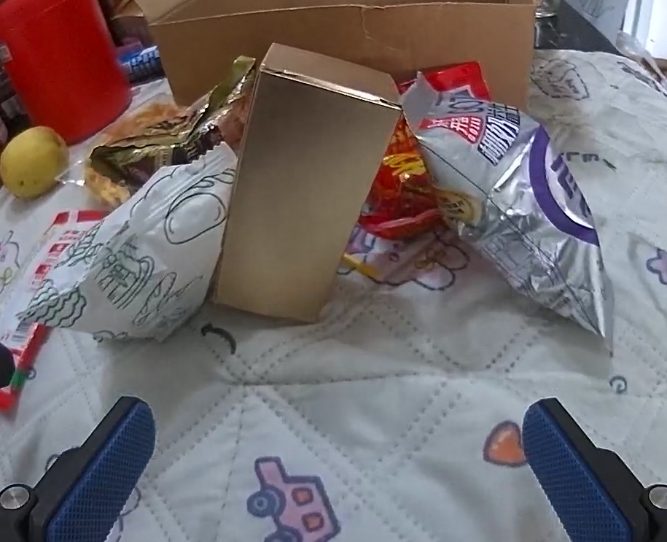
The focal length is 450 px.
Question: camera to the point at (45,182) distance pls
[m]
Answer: The depth is 0.285 m.

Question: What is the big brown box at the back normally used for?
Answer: It is normally used for packing, storing or shipping things.

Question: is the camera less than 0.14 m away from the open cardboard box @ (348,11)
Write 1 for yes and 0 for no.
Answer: 0

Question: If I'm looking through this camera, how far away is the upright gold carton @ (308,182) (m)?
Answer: About 0.142 m from the camera.

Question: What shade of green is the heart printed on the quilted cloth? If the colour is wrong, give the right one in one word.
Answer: Orange

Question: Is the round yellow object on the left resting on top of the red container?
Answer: No, it is on the cloth in front of the red container.

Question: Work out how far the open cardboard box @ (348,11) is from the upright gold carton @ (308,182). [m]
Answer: I'd say 0.120 m.

